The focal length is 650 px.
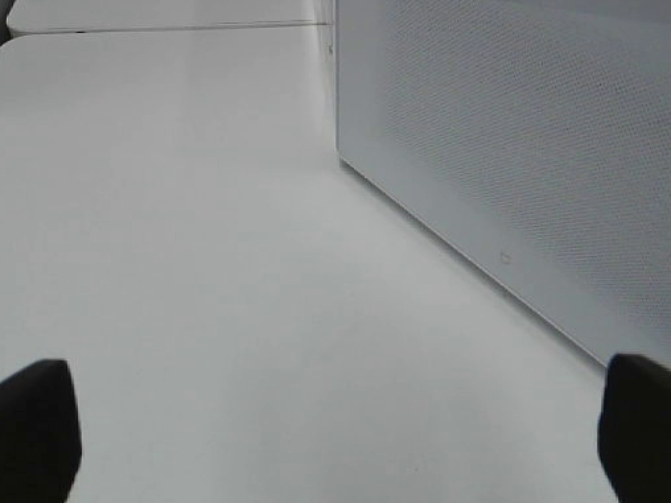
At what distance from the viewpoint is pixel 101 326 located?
445 millimetres

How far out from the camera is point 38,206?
1.733 ft

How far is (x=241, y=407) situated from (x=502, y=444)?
155 mm

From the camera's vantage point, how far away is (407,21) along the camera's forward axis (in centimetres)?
39.7

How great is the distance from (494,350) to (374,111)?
0.188m

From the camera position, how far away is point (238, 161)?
554mm

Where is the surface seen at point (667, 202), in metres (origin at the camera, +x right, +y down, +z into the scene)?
(0.158, -0.023, 0.312)

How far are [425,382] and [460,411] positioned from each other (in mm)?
27

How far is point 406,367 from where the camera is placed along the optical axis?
0.413m

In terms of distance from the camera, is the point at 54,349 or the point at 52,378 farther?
the point at 54,349

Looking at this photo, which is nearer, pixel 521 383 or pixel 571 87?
pixel 571 87

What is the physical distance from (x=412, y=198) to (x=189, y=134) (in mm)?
221

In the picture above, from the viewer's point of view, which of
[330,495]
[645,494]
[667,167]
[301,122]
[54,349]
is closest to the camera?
[645,494]

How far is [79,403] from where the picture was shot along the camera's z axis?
0.406m

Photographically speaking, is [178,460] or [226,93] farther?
[226,93]

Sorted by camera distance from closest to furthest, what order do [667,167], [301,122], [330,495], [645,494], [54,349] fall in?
[645,494] < [667,167] < [330,495] < [54,349] < [301,122]

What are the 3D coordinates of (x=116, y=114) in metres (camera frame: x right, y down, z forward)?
(-0.203, -0.128, 0.607)

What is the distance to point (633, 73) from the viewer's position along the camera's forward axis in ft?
0.963

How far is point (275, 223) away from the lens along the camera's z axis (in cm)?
50.3

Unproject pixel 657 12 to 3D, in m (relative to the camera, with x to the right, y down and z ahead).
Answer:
(0.135, -0.100, 0.272)

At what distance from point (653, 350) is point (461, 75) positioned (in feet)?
0.619

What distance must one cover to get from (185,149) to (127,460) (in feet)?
0.920

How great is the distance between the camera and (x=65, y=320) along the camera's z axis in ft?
1.475
